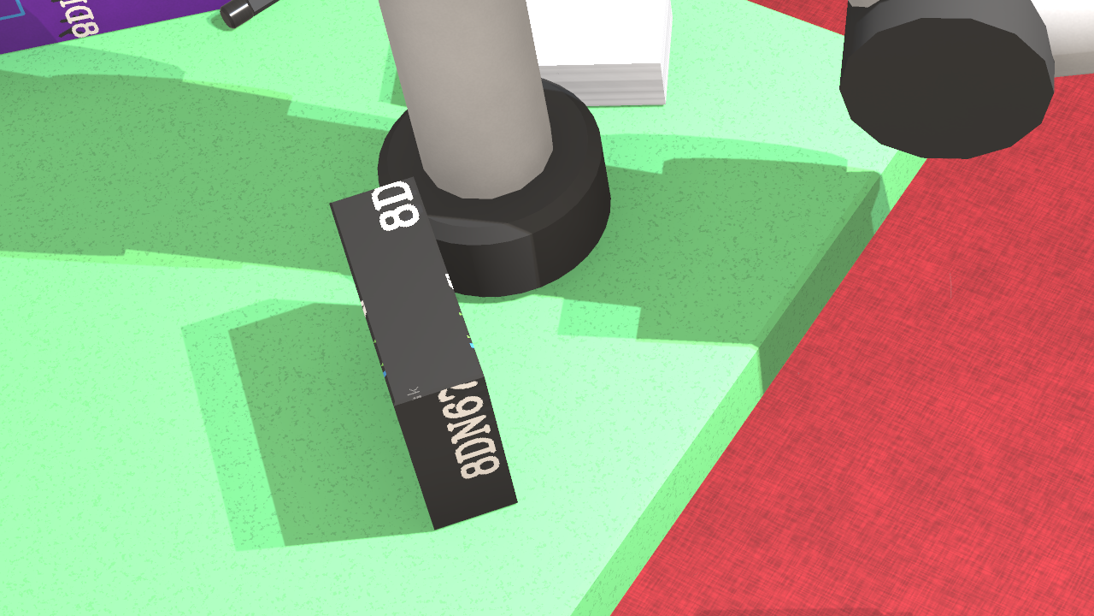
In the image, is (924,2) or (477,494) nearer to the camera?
(924,2)

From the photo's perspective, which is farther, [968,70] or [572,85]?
[572,85]

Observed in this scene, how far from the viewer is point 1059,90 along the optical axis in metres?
1.641

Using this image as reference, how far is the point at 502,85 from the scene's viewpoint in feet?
2.147

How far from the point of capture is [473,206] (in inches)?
27.14

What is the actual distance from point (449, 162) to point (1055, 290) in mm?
935

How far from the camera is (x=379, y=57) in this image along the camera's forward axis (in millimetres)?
784

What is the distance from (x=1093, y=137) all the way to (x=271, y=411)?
1050mm

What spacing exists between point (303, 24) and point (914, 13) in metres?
0.301

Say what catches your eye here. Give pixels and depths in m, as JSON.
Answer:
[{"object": "box", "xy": [425, 352], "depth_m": 0.615}]

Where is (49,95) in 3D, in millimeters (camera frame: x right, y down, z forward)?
(-181, -77, 794)

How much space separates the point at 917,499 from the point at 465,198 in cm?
81.5

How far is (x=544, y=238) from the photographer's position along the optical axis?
68.9 centimetres

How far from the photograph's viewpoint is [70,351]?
0.721 meters

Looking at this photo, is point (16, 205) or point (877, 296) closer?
point (16, 205)

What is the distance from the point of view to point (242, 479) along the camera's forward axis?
68.1 centimetres

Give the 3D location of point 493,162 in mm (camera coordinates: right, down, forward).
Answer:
(-17, -45, 678)

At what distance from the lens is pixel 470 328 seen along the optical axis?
705 mm
